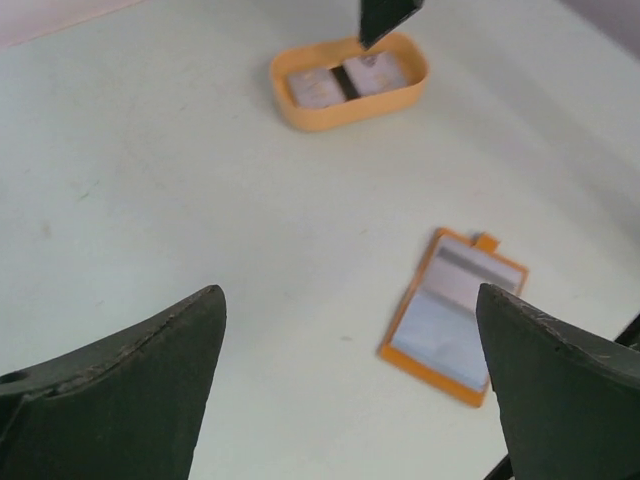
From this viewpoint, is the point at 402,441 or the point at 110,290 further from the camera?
the point at 110,290

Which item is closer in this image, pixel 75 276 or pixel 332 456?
pixel 332 456

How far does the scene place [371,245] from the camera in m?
0.45

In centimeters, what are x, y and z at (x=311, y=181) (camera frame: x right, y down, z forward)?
(-0.8, -6.5, 48.5)

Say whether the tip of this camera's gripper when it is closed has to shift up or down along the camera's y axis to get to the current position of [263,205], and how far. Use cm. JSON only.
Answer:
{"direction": "up", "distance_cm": 5.5}

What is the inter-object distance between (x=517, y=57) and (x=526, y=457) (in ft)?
2.04

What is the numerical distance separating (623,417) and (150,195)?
471mm

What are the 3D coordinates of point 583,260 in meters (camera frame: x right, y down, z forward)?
(0.293, 0.023, 0.452)

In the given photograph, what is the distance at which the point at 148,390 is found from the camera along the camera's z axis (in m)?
0.10

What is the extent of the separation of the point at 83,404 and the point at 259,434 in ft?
1.08

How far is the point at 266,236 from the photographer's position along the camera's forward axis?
453 millimetres

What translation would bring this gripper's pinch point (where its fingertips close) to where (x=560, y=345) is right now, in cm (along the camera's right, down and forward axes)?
(4.0, 0.4, -6.2)

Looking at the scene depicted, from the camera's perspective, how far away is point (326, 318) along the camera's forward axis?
0.42m

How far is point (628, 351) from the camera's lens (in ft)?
0.27

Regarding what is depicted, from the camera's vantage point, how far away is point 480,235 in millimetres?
461

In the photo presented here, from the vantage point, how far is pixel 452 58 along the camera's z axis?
1.905 ft

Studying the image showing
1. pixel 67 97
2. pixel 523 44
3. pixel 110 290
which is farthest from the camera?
pixel 523 44

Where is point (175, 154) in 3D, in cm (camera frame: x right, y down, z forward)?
(-16.0, -9.6, 49.5)

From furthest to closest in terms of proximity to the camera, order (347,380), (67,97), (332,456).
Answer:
(67,97) > (347,380) > (332,456)

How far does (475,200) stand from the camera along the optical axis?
481 mm

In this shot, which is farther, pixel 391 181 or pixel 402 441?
pixel 391 181

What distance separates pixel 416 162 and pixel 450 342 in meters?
0.21

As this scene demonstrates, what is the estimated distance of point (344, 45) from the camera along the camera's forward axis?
1.778 feet

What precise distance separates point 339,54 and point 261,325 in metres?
0.35

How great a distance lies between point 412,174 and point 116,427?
448 millimetres

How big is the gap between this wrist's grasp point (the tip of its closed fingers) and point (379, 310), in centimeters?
28.2

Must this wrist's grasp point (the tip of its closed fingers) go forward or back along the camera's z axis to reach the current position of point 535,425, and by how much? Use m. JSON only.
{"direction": "back", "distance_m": 0.052}
